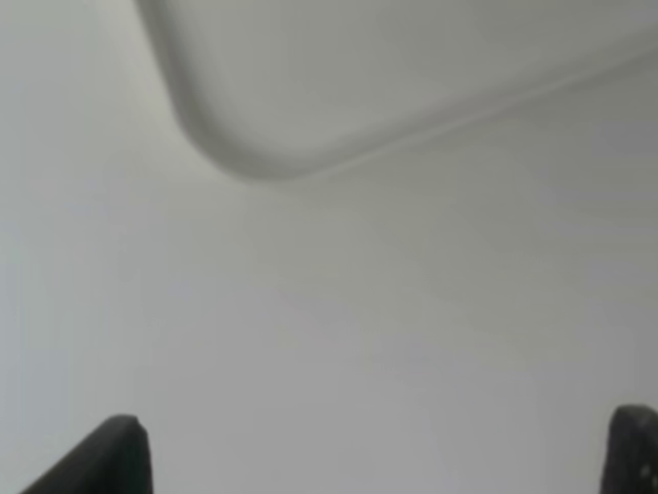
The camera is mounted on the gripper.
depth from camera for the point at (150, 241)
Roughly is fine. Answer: ~24 cm
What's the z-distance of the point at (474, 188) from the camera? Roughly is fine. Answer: ~27 cm
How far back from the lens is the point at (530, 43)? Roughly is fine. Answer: ~27 cm
